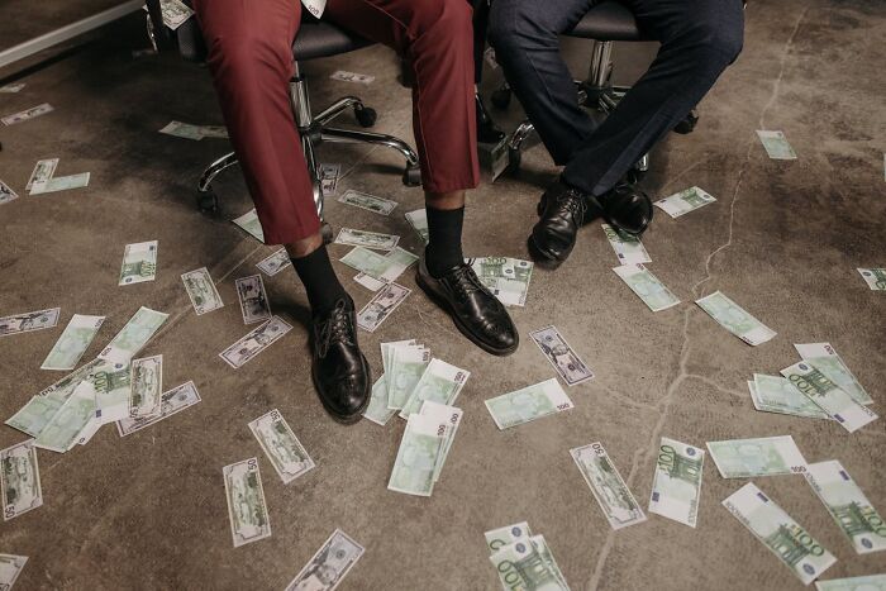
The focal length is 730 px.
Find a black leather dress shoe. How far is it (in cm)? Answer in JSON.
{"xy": [339, 363], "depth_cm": 109.3}
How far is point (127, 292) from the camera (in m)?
1.286
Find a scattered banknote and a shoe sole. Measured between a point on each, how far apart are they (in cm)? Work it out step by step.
Scattered banknote: at (779, 533), depth ≈ 94.8 cm
Shoe sole: at (461, 323), depth ≈ 119.2 cm
Difference in the image plane ≈ 48.7 cm
Depth difference = 119.2 - 94.8 = 24.4 cm
Straight-line distance = √(difference in the image plane² + depth difference²) = √(48.7² + 24.4²) = 54.5 cm
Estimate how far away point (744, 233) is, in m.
1.404
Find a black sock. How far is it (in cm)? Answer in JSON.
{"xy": [444, 239], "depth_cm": 116.5}
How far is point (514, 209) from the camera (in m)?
1.475
